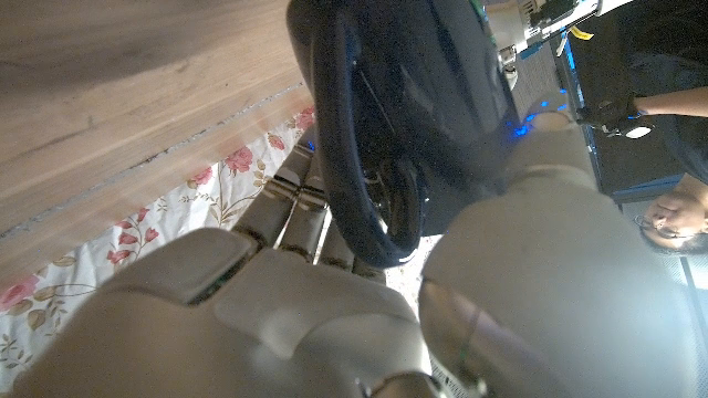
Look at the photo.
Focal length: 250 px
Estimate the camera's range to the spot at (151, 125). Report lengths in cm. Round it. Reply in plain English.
The range from the camera to the spot at (151, 125) is 19 centimeters.
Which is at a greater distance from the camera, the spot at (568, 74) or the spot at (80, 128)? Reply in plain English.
Of the two, the spot at (568, 74) and the spot at (80, 128), the farther is the spot at (568, 74).
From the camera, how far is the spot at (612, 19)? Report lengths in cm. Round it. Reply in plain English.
The distance between the lens and the spot at (612, 19) is 78 centimeters.
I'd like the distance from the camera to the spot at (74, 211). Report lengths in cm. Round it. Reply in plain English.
The distance from the camera to the spot at (74, 211) is 25 centimeters.
